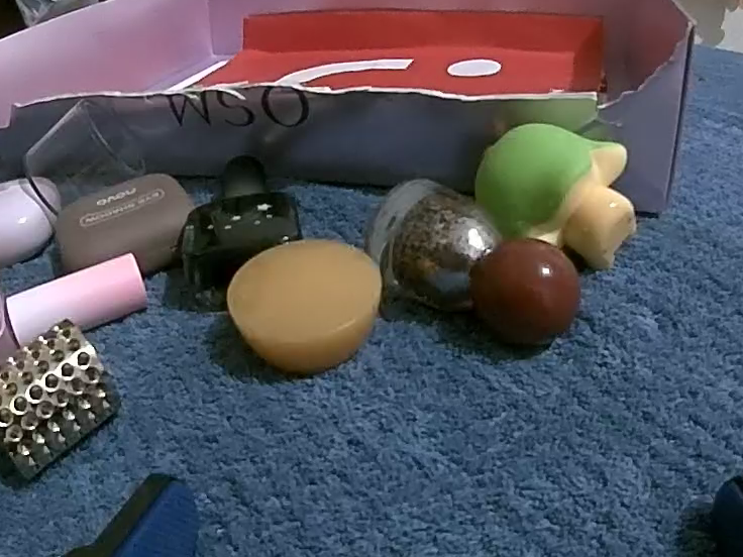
For someone standing across from the camera and looking straight back at it, is the dark red ball to the right or left of the studded gold cylinder at (50,397)? left
Suppose wrapping paper unrolled sideways across the frame reached the dark red ball first and the studded gold cylinder at (50,397) second. Which edge, left or right, did it start at? right
In a depth visualization where nearer surfaces are drawn brighter, which would appear brighter, the green toy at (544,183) or the studded gold cylinder at (50,397)? the studded gold cylinder
Would the centre of the photo get closer to the green toy if the green toy were nudged slightly rightward? no
